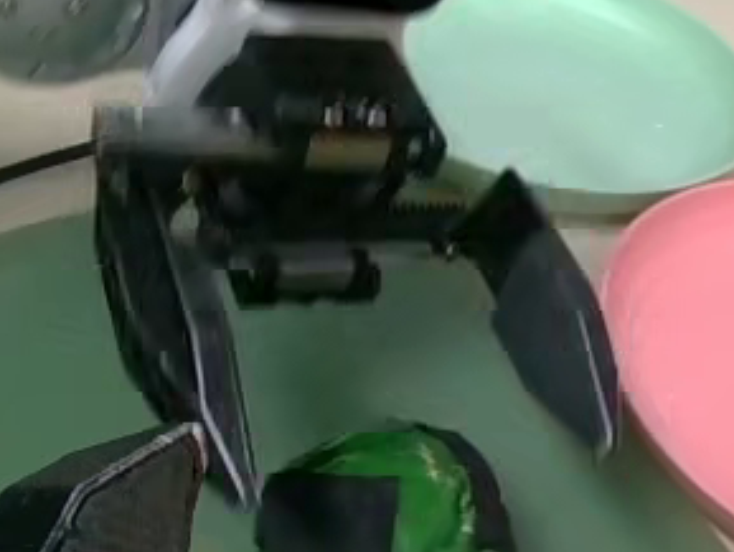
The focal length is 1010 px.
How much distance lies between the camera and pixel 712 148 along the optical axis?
16.98 inches

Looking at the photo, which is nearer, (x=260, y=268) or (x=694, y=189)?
(x=260, y=268)

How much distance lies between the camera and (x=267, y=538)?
0.715ft

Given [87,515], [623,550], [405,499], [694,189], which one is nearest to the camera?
[87,515]

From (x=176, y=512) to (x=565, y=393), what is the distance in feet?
0.451

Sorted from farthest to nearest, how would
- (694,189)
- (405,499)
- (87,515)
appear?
(694,189)
(405,499)
(87,515)

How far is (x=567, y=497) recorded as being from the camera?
28.2 cm

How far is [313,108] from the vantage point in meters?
0.210

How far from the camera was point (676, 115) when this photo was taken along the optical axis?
45.2 centimetres

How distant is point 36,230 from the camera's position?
34.3 centimetres

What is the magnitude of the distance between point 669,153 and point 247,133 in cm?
26.5

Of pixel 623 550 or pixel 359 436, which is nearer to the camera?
pixel 359 436

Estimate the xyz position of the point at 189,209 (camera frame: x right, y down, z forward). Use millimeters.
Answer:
(-37, -13, 218)

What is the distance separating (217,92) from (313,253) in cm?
4.2

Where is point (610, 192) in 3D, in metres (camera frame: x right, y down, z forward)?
(0.091, -0.031, 0.375)

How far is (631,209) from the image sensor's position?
15.09 inches

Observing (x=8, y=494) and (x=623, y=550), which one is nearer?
(x=8, y=494)

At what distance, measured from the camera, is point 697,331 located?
342mm

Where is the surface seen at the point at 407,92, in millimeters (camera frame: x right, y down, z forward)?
(9, -39, 223)

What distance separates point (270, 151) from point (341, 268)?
0.041 m

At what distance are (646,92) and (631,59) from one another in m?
0.027

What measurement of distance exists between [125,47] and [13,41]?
27 mm

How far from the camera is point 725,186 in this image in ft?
1.264
